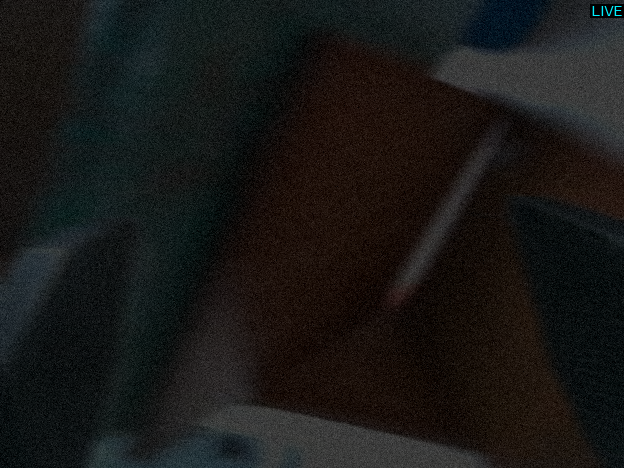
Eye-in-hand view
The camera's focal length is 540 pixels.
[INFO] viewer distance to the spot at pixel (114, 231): 9.0 centimetres
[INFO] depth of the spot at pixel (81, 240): 7.9 centimetres
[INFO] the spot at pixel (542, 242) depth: 9.7 centimetres
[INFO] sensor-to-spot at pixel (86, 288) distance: 7.7 centimetres
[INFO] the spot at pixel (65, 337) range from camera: 7.0 centimetres
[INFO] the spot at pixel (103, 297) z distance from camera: 8.4 centimetres
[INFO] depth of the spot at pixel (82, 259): 7.6 centimetres
